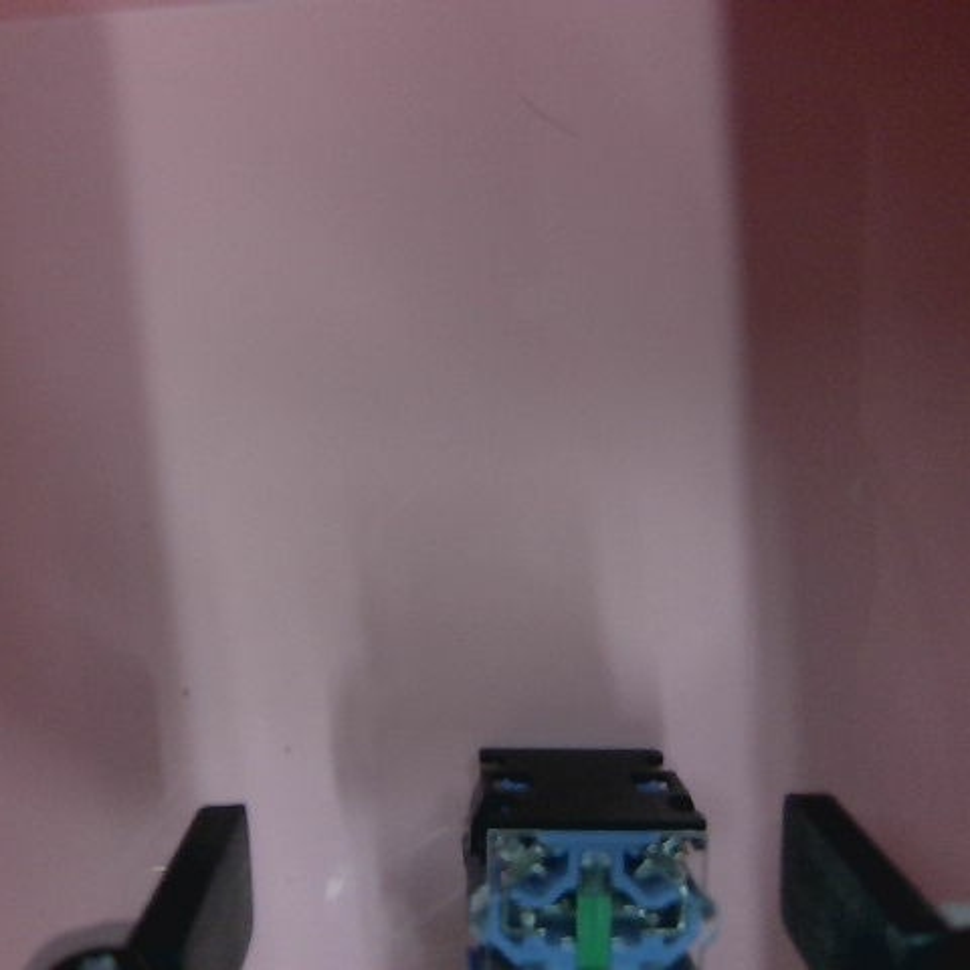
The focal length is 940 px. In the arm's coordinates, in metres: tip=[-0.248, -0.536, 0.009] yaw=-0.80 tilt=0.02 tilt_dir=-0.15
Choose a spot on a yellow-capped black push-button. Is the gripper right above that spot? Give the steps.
Yellow-capped black push-button: pixel (591, 871)
Spot straight below the gripper: (510, 826)
Offset right in the picture ≈ 0.010 m
Offset up in the picture ≈ 0.003 m
Picture right, in the arm's axes = (cos(yaw), sin(yaw)) = (cos(-0.80), sin(-0.80)) = (0.697, -0.717)
Picture up, in the arm's axes = (-sin(yaw), cos(yaw)) = (0.717, 0.697)
Move = offset right · picture right + offset up · picture up = 0.010 · (0.697, -0.717) + 0.003 · (0.717, 0.697) = (0.009, -0.005) m
Target = tip + move = (-0.248, -0.536) + (0.009, -0.005) = (-0.239, -0.541) m
Length of the move = √(0.009² + (-0.005)²) = 0.010 m
Lined up (within 0.02 m)? 0.010 < 0.02, so yes
